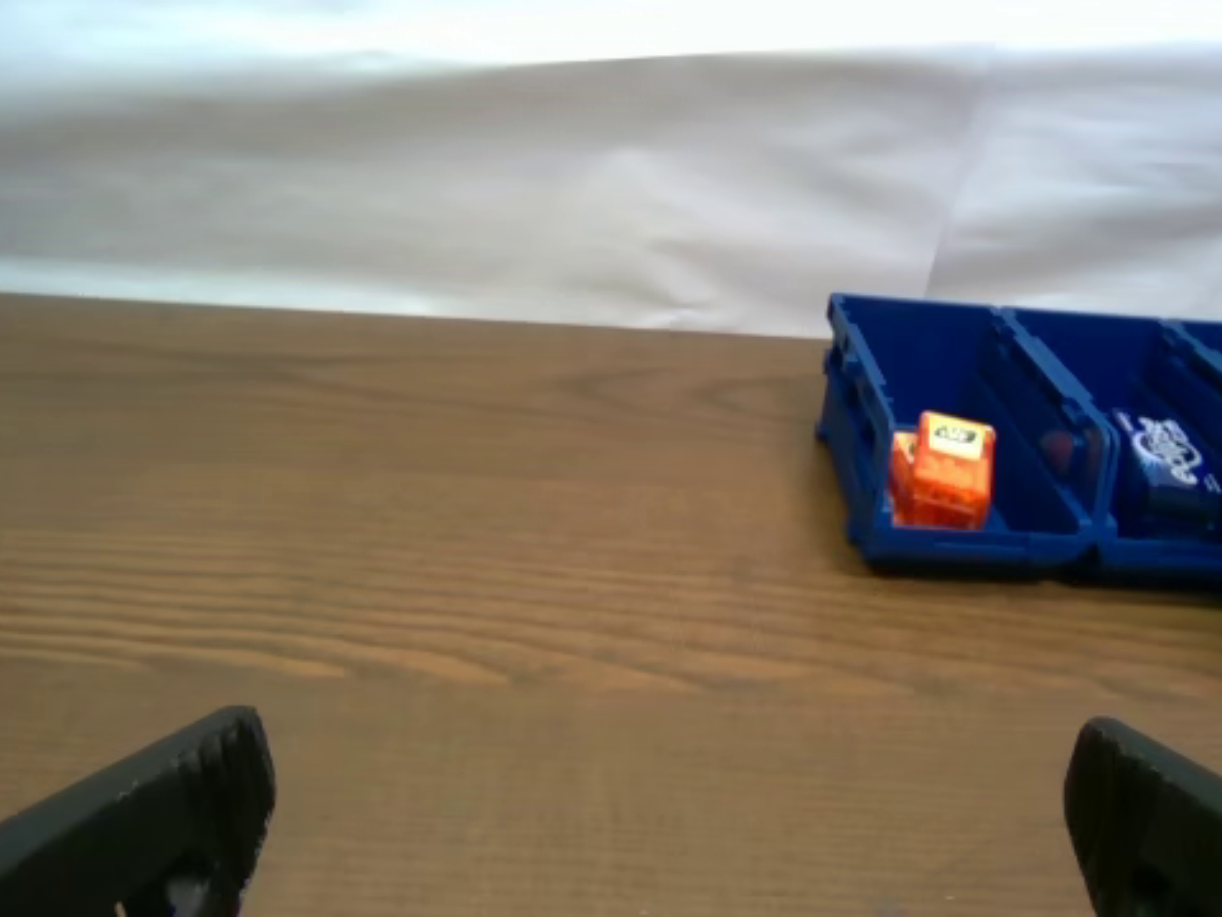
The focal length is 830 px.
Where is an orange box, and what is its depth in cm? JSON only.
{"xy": [955, 449], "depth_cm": 39.9}
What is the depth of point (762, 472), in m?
0.47
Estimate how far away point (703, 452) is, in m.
0.48
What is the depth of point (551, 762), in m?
0.30
